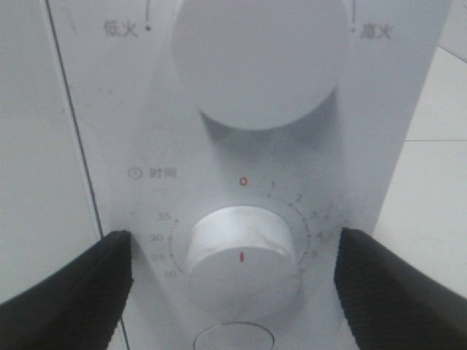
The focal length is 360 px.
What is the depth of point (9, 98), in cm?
9.5
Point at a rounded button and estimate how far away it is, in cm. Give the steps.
Location: (233, 338)
Endpoints: (198, 335), (273, 335)
Size in the image = 273 − 198 = 75 px
Real size ≈ 3.2 cm
Depth = focal length × real size / size in the image = 360 × 3.2 / 75 = 15.4 cm
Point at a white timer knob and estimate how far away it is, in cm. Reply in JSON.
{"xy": [244, 252], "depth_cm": 10.7}
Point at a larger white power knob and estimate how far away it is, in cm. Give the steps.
Location: (260, 59)
Endpoints: (176, 65), (341, 65)
Size in the image = 341 − 176 = 165 px
Real size ≈ 3.4 cm
Depth = focal length × real size / size in the image = 360 × 3.4 / 165 = 7.4 cm
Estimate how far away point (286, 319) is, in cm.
15.5
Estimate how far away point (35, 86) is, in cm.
9.3
